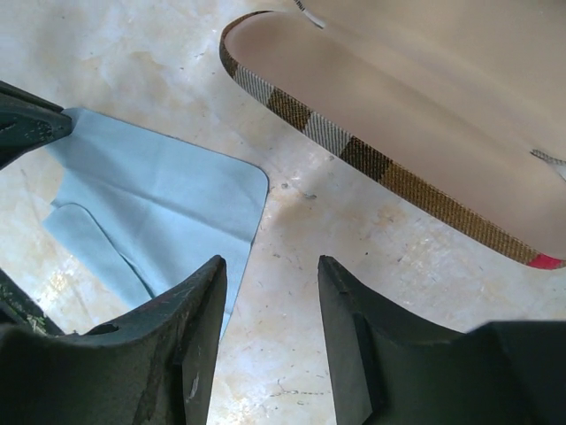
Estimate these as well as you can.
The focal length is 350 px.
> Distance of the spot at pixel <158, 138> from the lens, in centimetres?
19.5
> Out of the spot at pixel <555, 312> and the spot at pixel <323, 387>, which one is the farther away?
spot at pixel <323, 387>
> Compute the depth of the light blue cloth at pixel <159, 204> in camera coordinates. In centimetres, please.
20.2
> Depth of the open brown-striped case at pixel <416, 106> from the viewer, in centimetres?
16.3
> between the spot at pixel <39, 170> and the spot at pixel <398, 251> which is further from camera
spot at pixel <39, 170>
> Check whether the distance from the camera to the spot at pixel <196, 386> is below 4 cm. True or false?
false
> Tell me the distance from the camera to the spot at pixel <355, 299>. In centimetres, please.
9.5
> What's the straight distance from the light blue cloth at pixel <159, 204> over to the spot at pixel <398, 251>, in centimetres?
13.6
